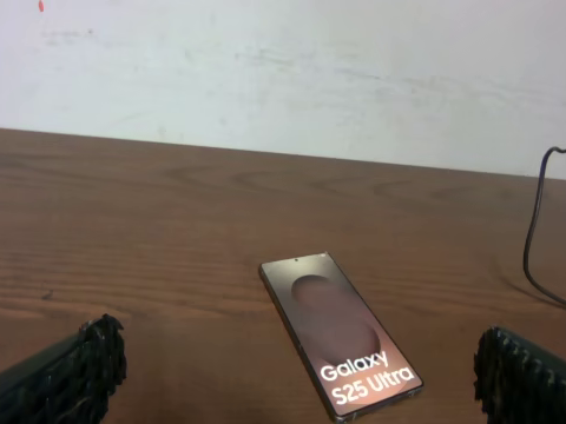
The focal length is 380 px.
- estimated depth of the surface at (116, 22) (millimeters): 483
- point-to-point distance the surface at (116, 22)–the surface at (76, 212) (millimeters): 249
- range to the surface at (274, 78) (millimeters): 545
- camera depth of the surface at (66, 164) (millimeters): 480
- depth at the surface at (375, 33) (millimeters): 530
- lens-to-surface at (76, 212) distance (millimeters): 403
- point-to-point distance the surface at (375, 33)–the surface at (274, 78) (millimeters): 155
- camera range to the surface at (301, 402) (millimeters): 262
